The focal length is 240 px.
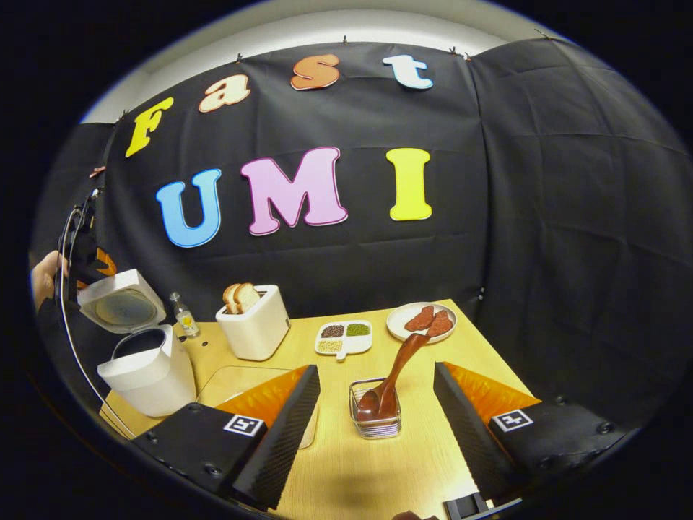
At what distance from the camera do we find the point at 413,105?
2.317 feet

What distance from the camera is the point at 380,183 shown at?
0.780m

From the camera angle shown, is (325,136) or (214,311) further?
(214,311)

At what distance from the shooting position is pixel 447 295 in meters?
0.911

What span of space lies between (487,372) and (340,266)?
24.40 inches

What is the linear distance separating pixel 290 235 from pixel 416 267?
49.1cm

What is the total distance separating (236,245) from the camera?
794 millimetres

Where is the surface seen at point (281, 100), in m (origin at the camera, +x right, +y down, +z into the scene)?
(-0.276, -0.694, 0.661)

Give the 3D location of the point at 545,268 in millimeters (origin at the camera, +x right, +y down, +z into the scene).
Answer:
(715, 30, 609)

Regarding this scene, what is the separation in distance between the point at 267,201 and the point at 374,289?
0.540m

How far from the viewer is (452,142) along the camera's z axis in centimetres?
75.4

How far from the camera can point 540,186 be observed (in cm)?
58.2

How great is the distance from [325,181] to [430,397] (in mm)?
772

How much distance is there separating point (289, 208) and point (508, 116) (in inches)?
39.31

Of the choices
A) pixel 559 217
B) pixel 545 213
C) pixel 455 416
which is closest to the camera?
pixel 455 416

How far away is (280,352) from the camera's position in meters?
0.586

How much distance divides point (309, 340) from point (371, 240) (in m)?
0.442

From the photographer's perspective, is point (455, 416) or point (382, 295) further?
point (382, 295)

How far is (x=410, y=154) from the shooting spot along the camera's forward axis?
2.490 ft

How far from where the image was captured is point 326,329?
2.169 feet

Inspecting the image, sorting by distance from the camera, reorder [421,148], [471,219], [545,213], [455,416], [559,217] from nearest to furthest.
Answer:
[455,416]
[559,217]
[545,213]
[421,148]
[471,219]

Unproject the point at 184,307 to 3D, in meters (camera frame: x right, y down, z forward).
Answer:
(-0.590, 0.184, 0.666)
